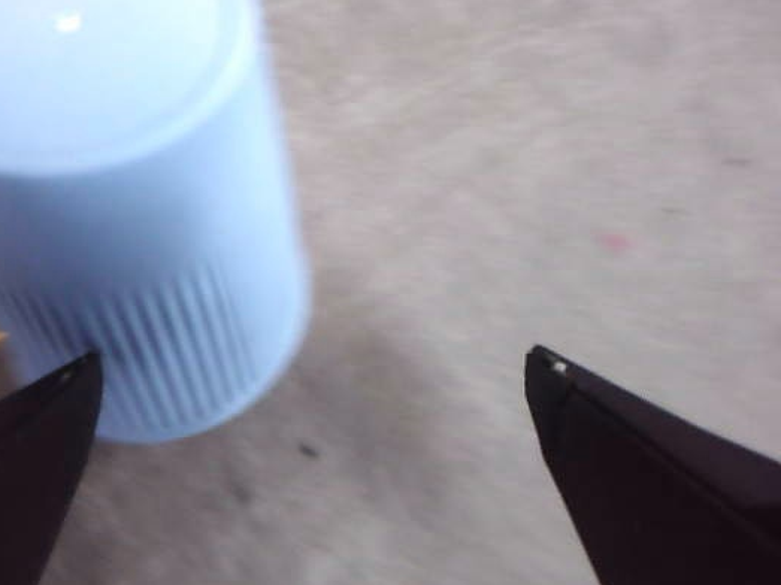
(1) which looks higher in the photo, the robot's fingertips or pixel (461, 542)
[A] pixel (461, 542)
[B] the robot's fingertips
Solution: B
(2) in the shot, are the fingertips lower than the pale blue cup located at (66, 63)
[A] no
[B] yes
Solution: B
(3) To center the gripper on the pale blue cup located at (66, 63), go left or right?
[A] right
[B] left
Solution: B
